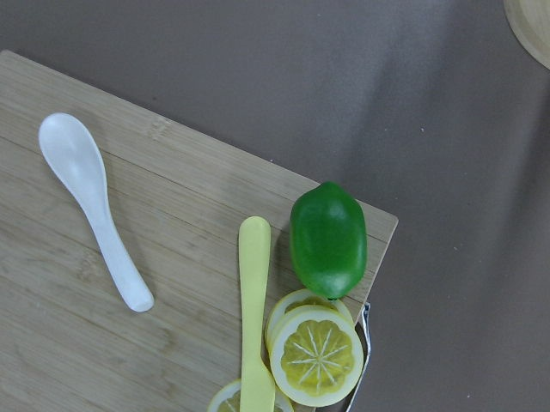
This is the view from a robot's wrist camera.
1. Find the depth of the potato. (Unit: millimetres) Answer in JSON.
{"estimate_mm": null}
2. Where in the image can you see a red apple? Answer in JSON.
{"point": null}
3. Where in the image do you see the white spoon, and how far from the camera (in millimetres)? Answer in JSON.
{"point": [89, 215], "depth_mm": 270}
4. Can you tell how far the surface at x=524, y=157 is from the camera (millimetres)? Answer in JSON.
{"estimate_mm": 298}
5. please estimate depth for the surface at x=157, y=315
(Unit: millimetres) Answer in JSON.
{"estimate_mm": 273}
